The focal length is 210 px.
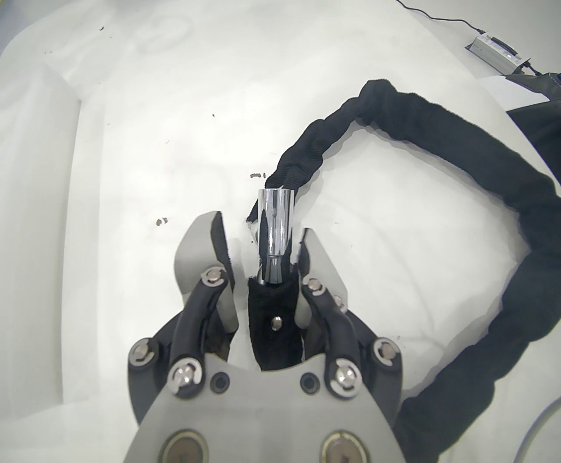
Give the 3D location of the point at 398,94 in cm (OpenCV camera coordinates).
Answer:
(8.7, -9.4, 13.4)

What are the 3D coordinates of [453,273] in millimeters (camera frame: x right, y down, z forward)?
(110, 23, 119)

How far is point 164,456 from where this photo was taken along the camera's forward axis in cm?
4.4

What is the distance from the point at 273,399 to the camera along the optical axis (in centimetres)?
5.5

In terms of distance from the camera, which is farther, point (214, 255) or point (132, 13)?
point (132, 13)

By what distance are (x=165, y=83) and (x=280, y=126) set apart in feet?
0.457

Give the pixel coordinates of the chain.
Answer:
[438, 131]

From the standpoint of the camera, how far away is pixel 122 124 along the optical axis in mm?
197

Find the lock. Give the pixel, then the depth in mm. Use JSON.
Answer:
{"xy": [275, 206], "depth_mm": 111}

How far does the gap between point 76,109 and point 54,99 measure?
2.3 cm

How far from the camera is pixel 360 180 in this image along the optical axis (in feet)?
0.478

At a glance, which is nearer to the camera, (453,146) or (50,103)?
(453,146)

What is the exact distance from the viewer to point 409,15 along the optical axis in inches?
7.70

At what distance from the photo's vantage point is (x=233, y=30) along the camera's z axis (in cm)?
22.0

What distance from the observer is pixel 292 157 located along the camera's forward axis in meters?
0.142

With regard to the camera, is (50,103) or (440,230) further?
(50,103)

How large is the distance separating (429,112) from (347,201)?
0.249 ft

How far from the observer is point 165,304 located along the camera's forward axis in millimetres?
136

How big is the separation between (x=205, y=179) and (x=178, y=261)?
0.094 m
